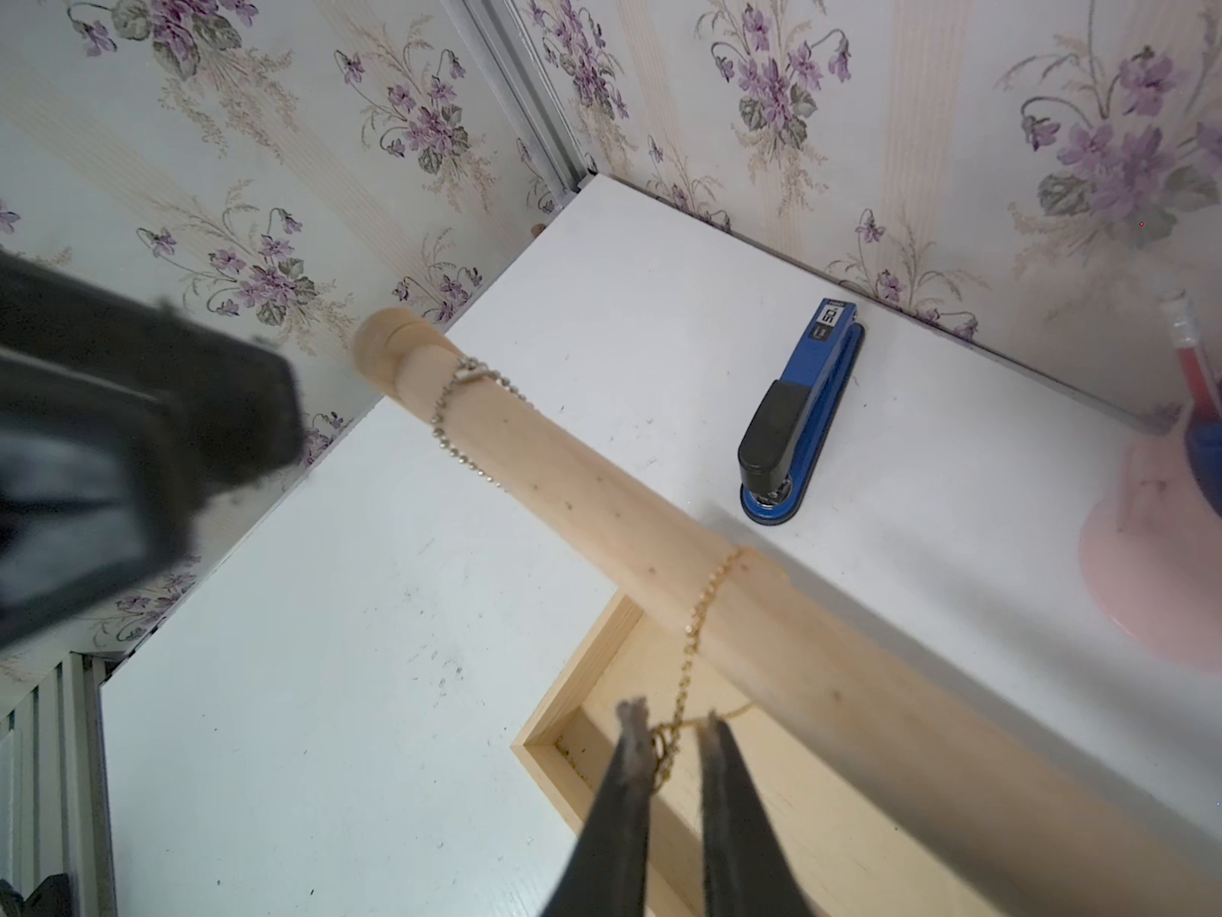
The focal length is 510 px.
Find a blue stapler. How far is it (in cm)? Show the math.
Position in the image: (783, 437)
Edge pixels: (753, 519), (837, 300)
Size in the image = √((837 - 753)² + (519 - 300)²) = 235 px
True size ≈ 15.2 cm
Depth = focal length × true size / size in the image = 510 × 15.2 / 235 = 33.0 cm
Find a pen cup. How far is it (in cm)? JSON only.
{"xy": [1186, 587], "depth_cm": 20.3}
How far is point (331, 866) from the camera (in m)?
0.347
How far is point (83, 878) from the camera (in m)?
0.405
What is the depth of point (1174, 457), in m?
0.189
